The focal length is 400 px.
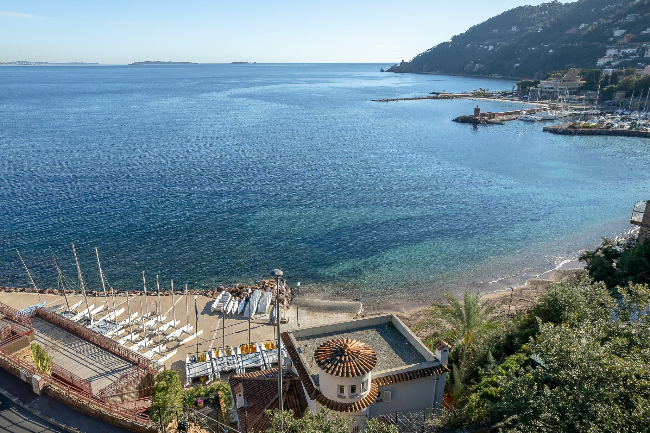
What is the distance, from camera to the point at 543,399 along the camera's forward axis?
963cm

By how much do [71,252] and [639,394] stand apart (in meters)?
47.8

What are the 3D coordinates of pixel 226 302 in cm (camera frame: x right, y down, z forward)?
(-827, 720, 3390)

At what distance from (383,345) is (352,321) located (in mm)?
1932

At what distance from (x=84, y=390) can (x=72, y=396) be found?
1839 millimetres

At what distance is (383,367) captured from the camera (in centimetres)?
1713

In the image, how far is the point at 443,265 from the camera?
41.6m

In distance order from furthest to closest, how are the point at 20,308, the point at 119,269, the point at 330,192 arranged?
the point at 330,192 > the point at 119,269 > the point at 20,308

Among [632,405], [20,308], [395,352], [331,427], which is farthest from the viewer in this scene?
[20,308]

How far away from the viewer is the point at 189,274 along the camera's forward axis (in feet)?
129

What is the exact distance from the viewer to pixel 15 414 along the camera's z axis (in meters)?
14.2

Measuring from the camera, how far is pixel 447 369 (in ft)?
54.8

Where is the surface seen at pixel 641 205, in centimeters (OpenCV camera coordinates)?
(2594, -91, 3270)

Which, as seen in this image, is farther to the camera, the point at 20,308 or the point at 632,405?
the point at 20,308

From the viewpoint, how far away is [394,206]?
2229 inches

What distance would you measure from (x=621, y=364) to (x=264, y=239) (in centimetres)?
4009

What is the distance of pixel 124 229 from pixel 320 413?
43771 millimetres

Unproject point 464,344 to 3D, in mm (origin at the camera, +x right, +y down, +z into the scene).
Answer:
(7527, 6909, 21671)

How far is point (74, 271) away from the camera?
39773 millimetres

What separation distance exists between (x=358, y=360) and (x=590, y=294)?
41.9ft

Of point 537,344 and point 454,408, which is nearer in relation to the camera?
point 537,344

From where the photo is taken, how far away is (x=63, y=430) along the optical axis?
13.8 m

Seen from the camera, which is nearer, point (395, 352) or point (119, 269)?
point (395, 352)
